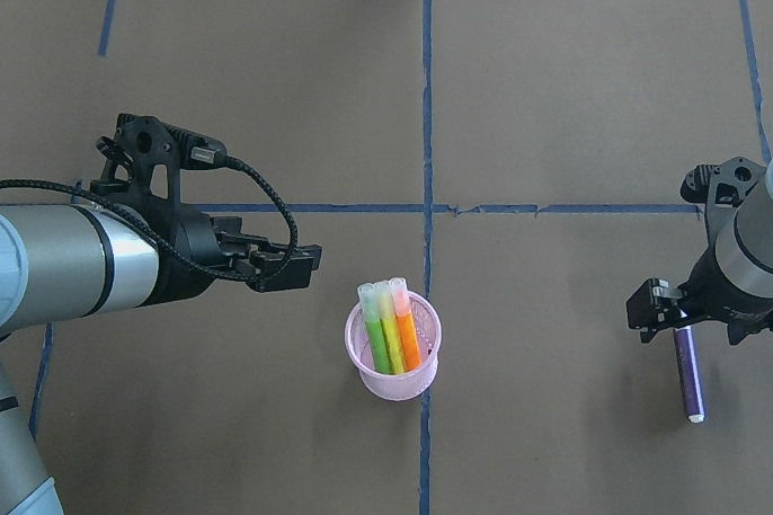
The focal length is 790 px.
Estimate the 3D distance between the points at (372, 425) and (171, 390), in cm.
21.3
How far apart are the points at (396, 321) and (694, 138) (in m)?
0.44
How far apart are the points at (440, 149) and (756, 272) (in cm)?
43.3
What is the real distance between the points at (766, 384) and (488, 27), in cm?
54.1
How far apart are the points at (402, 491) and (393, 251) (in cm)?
26.3
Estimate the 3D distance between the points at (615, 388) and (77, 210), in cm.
54.3
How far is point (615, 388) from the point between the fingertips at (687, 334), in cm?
9.2
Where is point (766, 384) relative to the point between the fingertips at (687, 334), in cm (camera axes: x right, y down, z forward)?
9.0, 5.4, 2.5
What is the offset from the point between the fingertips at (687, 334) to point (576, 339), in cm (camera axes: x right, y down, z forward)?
-10.6, 0.8, 4.4
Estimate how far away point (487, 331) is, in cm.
85.0
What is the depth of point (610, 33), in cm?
98.5
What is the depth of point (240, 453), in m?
0.80
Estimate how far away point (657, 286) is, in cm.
70.8
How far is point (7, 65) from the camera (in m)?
0.97
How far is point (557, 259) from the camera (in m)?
0.88
